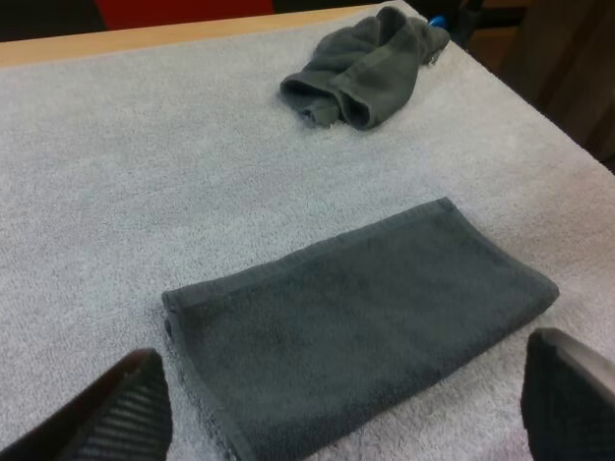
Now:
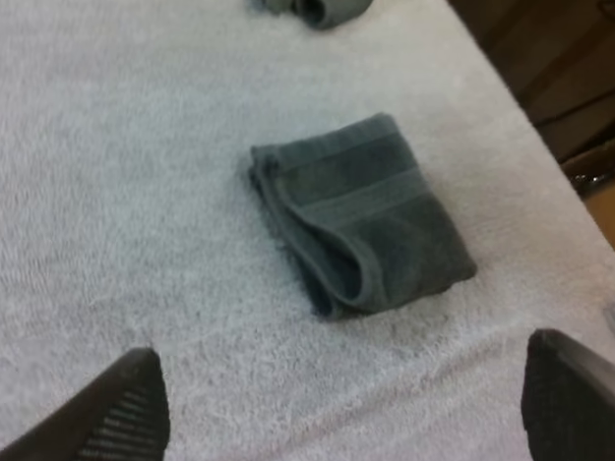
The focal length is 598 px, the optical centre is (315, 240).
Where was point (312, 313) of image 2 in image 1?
hidden
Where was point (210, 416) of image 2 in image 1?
out of view
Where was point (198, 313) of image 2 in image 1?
hidden
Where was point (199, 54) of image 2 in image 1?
[266, 179]
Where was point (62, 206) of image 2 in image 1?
hidden
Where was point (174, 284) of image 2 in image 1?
hidden
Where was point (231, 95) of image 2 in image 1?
[299, 206]
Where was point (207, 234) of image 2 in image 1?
hidden
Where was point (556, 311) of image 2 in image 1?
out of view
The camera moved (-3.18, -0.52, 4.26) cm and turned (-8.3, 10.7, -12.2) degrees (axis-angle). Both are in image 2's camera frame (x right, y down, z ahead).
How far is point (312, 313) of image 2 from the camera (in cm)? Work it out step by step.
In image 1: hidden, so can't triangulate
Depth ≈ 41.0 cm
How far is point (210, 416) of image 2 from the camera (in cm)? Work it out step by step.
In image 1: out of view, so can't triangulate
Depth ≈ 33.5 cm
